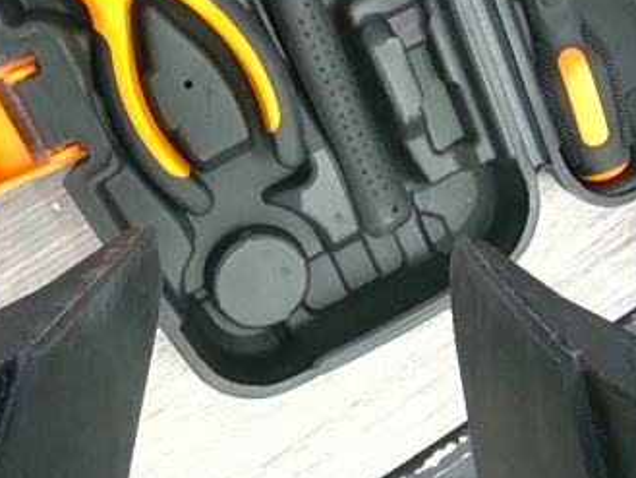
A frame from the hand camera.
Prompt: Which half of the photo would a careless crop have to discard to lose the screwdriver located at 580,89, right or left?
Response: right

Prompt: Quick one, camera's view: which side of the screwdriver located at 580,89 is closer to the gripper, right or left?
Response: left

